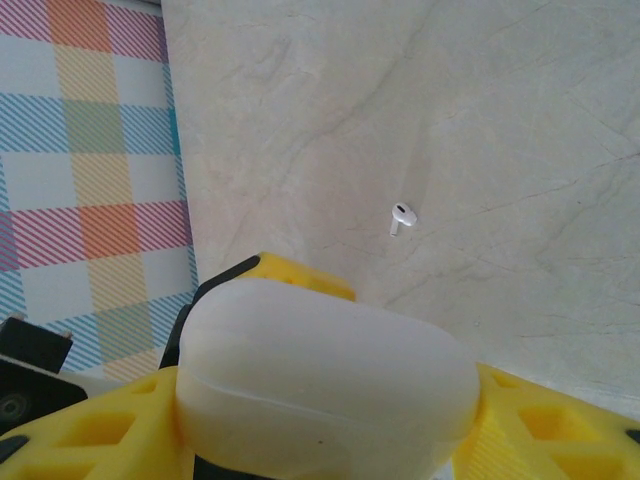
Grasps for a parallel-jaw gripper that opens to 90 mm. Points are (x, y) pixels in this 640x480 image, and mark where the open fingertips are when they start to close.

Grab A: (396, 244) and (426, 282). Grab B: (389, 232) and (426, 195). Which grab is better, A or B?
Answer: B

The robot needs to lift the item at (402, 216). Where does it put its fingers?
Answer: [[404, 196], [407, 233]]

